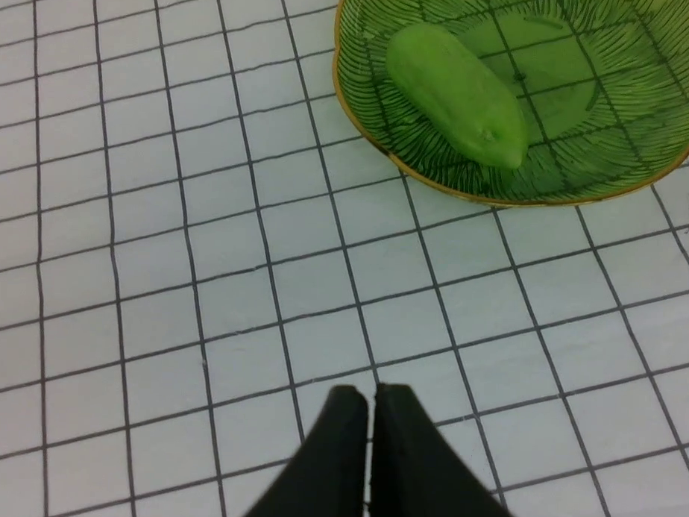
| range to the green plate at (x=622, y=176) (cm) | 40.5 |
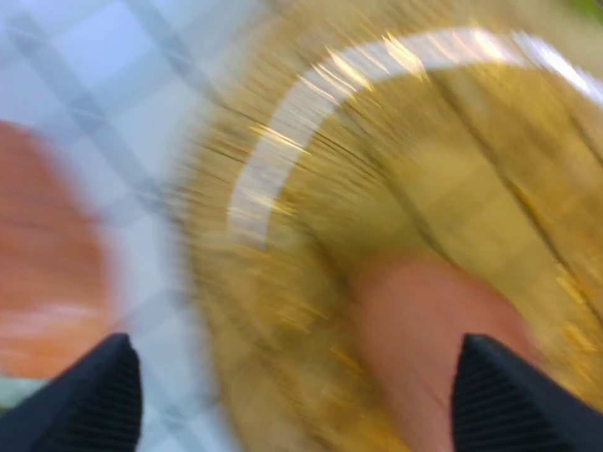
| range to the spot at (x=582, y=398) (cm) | 26.9 |
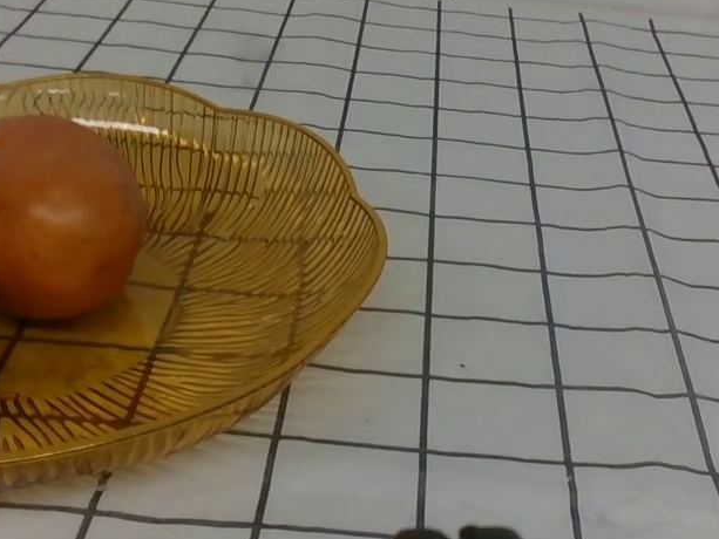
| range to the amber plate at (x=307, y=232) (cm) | 42.9 |
